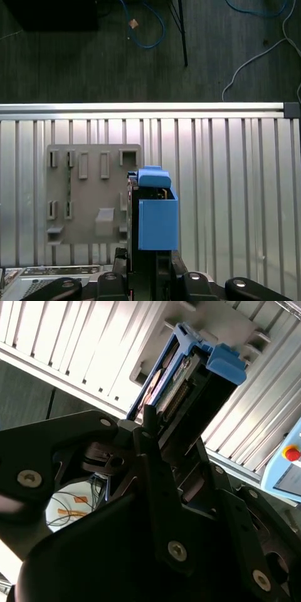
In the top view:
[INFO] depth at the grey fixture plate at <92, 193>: 21.0 inches
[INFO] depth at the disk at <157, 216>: 4.7 inches
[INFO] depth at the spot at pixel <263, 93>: 58.4 inches
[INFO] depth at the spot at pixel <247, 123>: 23.4 inches
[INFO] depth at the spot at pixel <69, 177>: 20.6 inches
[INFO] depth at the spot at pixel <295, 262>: 23.2 inches
